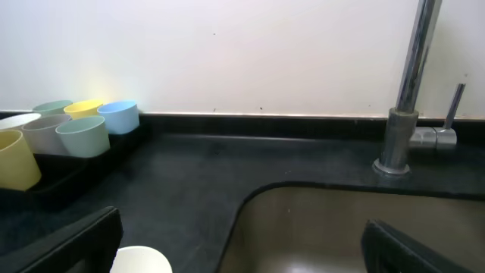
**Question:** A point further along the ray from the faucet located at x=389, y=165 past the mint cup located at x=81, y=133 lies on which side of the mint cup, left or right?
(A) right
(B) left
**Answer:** (B) left

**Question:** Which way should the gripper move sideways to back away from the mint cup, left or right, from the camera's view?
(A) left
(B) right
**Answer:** (B) right

